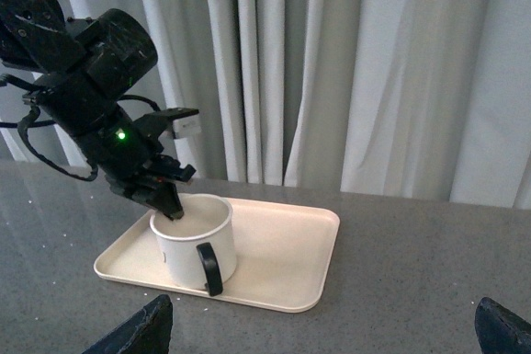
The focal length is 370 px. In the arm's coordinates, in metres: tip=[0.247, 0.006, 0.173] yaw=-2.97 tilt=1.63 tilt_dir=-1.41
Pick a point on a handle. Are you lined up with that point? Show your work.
Handle: pixel (207, 255)
Spot straight below the gripper: below the image
Gap right in the image ≈ -0.105 m
Gap up in the image ≈ 0.261 m
Image right, in the arm's axes = (cos(yaw), sin(yaw)) = (cos(-2.97), sin(-2.97)) = (-0.985, -0.171)
Image up, in the arm's axes = (-sin(yaw), cos(yaw)) = (0.171, -0.985)
Move = gap right · image right + gap up · image up = -0.105 · (-0.985, -0.171) + 0.261 · (0.171, -0.985) = (0.148, -0.239) m
Goal = tip + move = (0.247, 0.006) + (0.148, -0.239) = (0.395, -0.233) m
Distance to move = √(0.148² + (-0.239)²) = 0.281 m
Lined up (within 0.02 m)? 0.281 ≥ 0.02, so no
